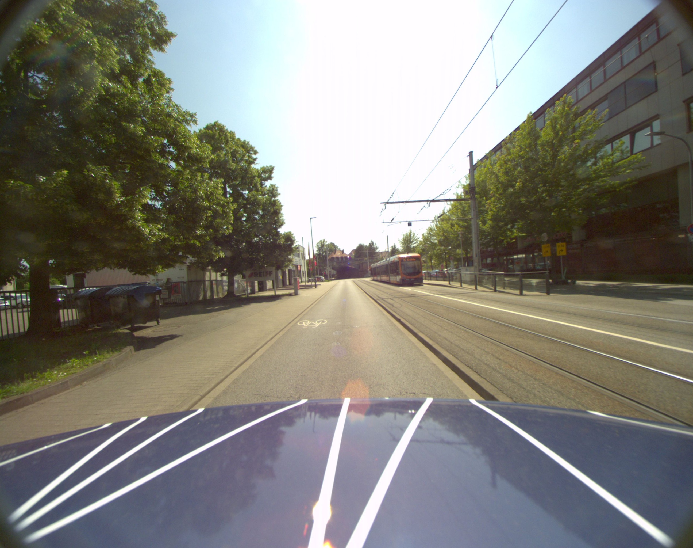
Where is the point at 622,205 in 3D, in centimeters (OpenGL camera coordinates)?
(2572, 668, -2283)

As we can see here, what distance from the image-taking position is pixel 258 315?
34.9 feet

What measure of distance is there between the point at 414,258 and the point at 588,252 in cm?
1384

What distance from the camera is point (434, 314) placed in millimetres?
8712

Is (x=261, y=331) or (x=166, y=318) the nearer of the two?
(x=261, y=331)

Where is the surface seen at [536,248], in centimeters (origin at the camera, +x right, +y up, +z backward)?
(1964, 287, -2526)

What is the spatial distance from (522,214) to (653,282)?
8721mm

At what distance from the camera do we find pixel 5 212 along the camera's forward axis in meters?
4.66

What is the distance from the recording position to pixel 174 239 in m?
6.60

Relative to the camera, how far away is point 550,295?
1289 centimetres

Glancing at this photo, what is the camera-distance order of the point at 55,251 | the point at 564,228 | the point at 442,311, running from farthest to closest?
1. the point at 564,228
2. the point at 442,311
3. the point at 55,251

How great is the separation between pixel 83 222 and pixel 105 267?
3.70 ft

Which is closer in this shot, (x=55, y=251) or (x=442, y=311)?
(x=55, y=251)

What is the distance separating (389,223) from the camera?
54.7 feet

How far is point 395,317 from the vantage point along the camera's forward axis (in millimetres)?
8652

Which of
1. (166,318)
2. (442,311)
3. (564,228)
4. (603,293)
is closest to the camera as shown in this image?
(442,311)

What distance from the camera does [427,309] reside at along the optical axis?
9821 mm

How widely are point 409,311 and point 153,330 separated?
9264 millimetres

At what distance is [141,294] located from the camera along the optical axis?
802 centimetres

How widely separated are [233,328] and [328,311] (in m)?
4.38

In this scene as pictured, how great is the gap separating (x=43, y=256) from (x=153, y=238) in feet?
5.33

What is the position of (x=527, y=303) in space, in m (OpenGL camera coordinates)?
(7.14, -1.05, -9.67)

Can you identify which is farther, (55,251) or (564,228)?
(564,228)
